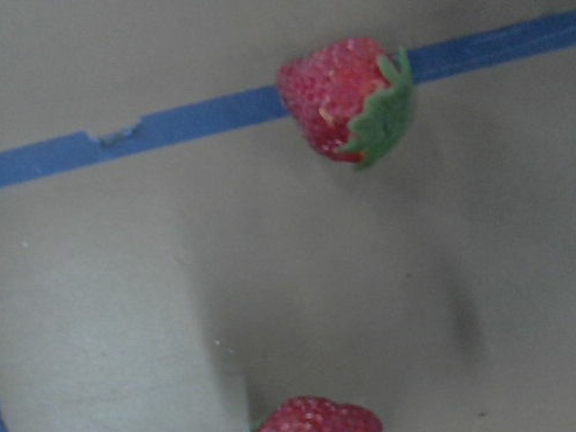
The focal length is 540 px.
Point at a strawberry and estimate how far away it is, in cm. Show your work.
Position in the image: (345, 93)
Opposite edges: (330, 45), (379, 157)
Apparent size = sqrt((379 - 330)^2 + (157 - 45)^2) = 122 px
True size ≈ 3.1 cm
Depth = focal length * true size / apparent size = 540 * 3.1 / 122 = 13.7 cm
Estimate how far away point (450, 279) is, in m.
0.167
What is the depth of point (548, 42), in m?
0.158
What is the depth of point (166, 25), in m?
0.156
